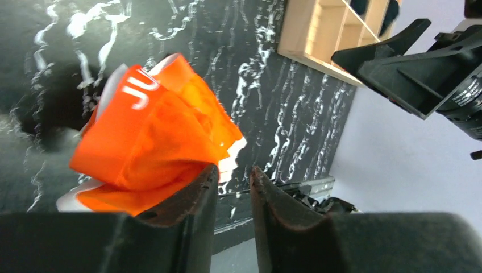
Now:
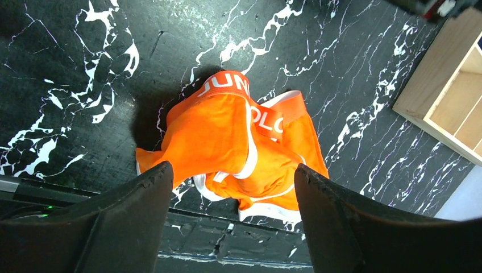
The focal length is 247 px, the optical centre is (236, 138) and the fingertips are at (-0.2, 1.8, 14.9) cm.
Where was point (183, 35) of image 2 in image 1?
[4, 12]
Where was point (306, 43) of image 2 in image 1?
[169, 1]
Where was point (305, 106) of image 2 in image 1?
[191, 68]
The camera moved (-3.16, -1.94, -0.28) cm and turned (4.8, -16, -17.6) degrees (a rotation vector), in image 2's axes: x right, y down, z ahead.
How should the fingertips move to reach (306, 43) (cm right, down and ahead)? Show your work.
Match in image 1: (169, 1)
Lens distortion: small
Without the rotation = (169, 1) rotated by (-4.8, 16, 17.6) degrees = (278, 26)
Parallax in x = 278 - 306 = -28 px
Pixels from centre = 278 - 236 = 42 px
Depth = (focal length × move right - pixels from centre × move ahead) / parallax = (247 × (-3.16) - 42 × (-0.28)) / (-28) = (-780.52 - (-11.76)) / (-28) = -768.76 / (-28) = 27.5 cm
Right of the camera ≈ 7.9 cm
Down from the camera ≈ -10.7 cm
From the fingertips = (right, down, depth) - fingertips = (7.9, -10.7, 27.5) - (-0.2, 1.8, 14.9) = (8.1, -12.5, 12.6) cm
Between the fingers? no
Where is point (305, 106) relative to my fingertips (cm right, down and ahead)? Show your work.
Match in image 1: (191, 68)
Lens distortion: small
Without the rotation = (191, 68) rotated by (-4.8, 16, 17.6) degrees = (279, 90)
Parallax in x = 279 - 305 = -26 px
Pixels from centre = 279 - 236 = 43 px
Depth = (focal length × move right - pixels from centre × move ahead) / parallax = (247 × (-3.16) - 43 × (-0.28)) / (-26) = (-780.52 - (-12.04)) / (-26) = -768.48 / (-26) = 29.6 cm
Right of the camera = (x - centre x) × depth / focal length = (305 - 236) × 29.6 / 247 = 8.3 cm
Down from the camera = (y - centre y) × depth / focal length = (106 - 138) × 29.6 / 247 = -3.8 cm
From the fingertips = (right, down, depth) - fingertips = (8.3, -3.8, 29.6) - (-0.2, 1.8, 14.9) = (8.5, -5.6, 14.7) cm
Between the fingers? no
